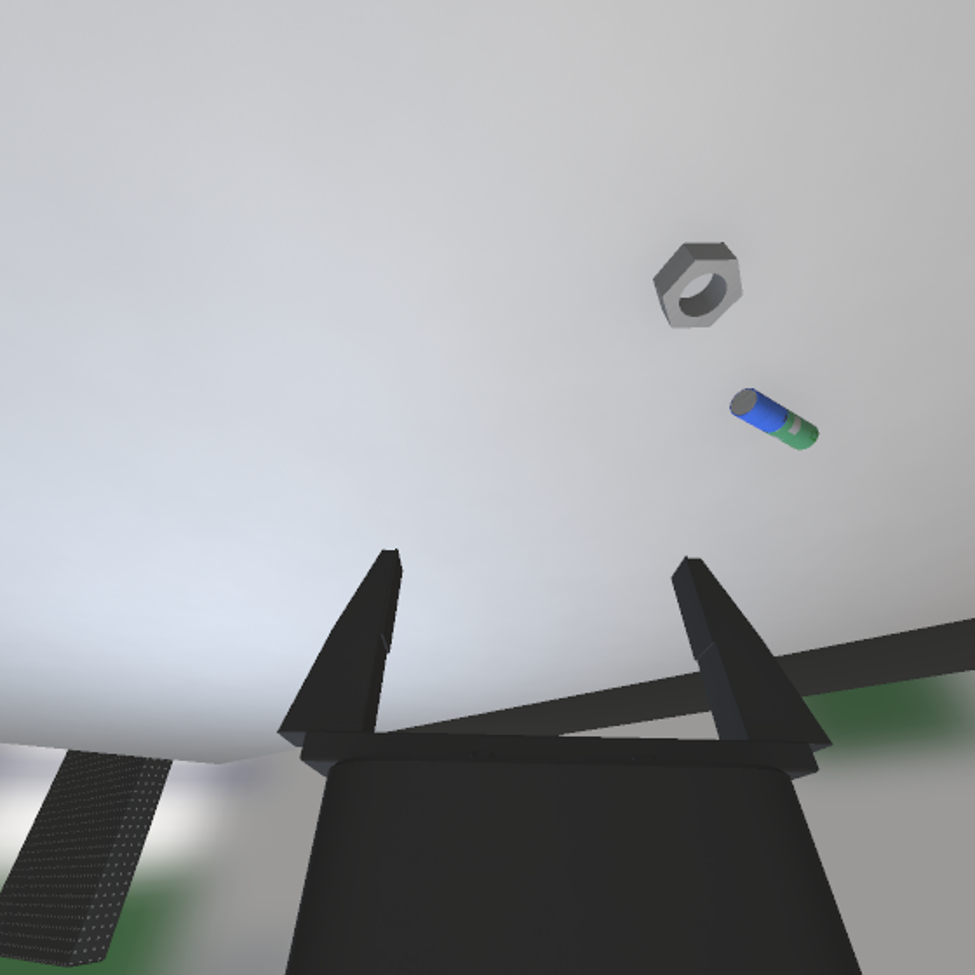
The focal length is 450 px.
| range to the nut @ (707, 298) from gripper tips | 0.122 m |
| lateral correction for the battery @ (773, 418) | Right |
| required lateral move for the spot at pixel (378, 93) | Left |
